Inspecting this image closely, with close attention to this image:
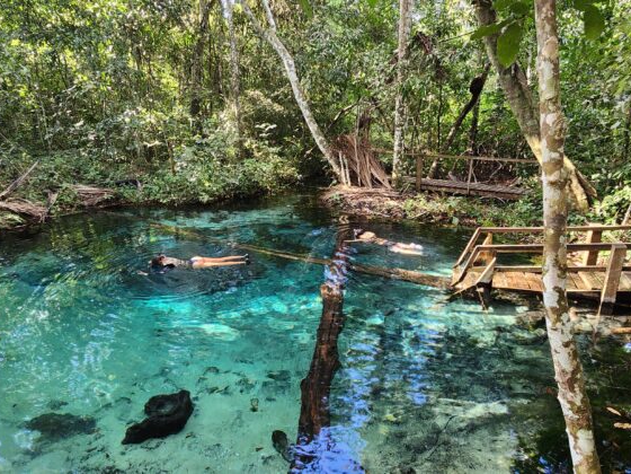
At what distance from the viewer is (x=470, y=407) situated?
176 inches

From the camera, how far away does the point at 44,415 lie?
13.9ft

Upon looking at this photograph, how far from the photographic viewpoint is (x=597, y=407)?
4.39m

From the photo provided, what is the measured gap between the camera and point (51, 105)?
16504 mm

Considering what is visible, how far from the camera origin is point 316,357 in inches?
208

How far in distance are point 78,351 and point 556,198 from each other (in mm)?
5676

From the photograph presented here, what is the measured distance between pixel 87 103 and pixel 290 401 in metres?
16.8

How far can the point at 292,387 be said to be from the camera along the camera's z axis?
15.9ft

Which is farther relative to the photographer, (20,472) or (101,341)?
(101,341)

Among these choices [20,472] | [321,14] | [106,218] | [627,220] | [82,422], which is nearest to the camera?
[20,472]

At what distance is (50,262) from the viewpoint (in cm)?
852

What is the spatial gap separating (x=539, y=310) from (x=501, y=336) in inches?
43.1

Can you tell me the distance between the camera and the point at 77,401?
4494 mm

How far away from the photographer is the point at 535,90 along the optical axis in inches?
534

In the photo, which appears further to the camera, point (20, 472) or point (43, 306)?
point (43, 306)

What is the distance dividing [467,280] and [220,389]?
4.16 m

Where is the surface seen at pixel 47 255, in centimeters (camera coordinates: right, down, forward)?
(-582, 41, 892)

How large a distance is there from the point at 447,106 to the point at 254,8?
8991mm

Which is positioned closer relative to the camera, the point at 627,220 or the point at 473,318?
the point at 473,318

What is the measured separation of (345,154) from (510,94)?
22.3ft

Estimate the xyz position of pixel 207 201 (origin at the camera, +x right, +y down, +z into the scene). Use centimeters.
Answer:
(-367, -120, 1409)

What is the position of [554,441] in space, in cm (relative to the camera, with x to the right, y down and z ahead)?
(221, 190, 398)

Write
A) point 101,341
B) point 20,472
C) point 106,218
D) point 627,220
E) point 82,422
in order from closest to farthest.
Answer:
point 20,472 → point 82,422 → point 101,341 → point 627,220 → point 106,218
